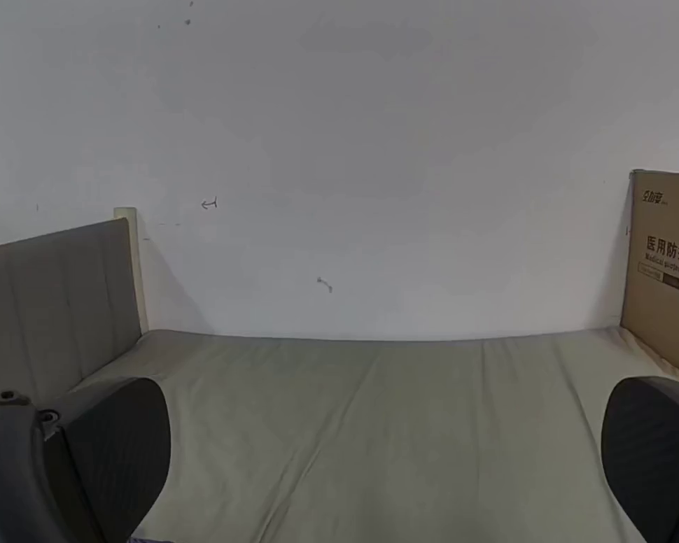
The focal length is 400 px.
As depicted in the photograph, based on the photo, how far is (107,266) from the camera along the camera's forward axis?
1012 millimetres

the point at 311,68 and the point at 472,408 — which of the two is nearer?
the point at 472,408

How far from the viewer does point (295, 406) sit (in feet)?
2.736

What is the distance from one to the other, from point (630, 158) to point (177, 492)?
4.531 feet

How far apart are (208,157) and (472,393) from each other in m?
0.934

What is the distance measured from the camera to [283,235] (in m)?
1.121

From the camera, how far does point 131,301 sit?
1134 mm

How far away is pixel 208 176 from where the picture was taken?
109.9 cm

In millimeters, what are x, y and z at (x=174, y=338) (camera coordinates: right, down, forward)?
(-505, 218, 1165)

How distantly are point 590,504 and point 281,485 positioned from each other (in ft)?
1.571

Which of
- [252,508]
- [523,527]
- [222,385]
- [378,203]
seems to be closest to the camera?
[523,527]

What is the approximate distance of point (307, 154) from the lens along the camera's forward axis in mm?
1055

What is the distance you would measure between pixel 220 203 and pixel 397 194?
1.672ft

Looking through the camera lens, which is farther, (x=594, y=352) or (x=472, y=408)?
(x=594, y=352)

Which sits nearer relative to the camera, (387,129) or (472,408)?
(472,408)

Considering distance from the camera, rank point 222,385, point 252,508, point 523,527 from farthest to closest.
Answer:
point 222,385 > point 252,508 > point 523,527

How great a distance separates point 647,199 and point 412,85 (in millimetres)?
774

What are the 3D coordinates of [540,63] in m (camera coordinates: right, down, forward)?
(0.563, -0.574, 0.910)

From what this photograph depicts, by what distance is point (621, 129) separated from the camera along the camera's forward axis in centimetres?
92.7

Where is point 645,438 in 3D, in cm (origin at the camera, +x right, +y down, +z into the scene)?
(6.3, 4.0, 6.5)

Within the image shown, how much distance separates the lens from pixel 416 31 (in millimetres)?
932

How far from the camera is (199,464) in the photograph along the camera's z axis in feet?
2.088

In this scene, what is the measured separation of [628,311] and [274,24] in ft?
4.567
